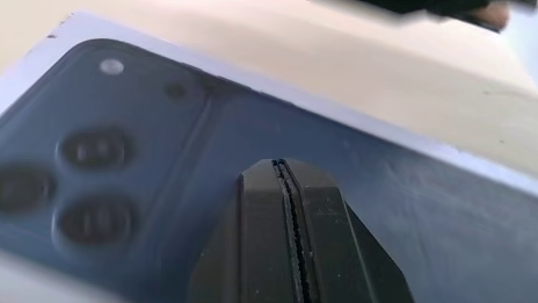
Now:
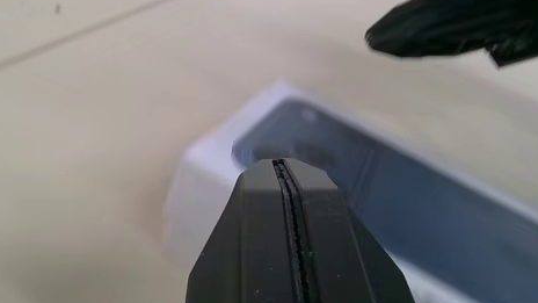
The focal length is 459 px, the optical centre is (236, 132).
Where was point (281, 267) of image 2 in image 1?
on the gripper
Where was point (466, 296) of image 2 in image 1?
hidden
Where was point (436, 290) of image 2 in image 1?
hidden
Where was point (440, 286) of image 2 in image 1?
hidden
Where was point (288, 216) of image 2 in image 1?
on the gripper
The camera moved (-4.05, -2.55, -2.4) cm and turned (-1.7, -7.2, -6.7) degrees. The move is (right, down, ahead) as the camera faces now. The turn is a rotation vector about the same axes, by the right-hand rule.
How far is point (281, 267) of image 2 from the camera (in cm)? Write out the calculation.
In image 1: it moves with the camera, so can't triangulate
Estimated depth ≈ 6.2 cm
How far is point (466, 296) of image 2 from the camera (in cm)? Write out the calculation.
In image 1: hidden, so can't triangulate
Estimated depth ≈ 12.9 cm
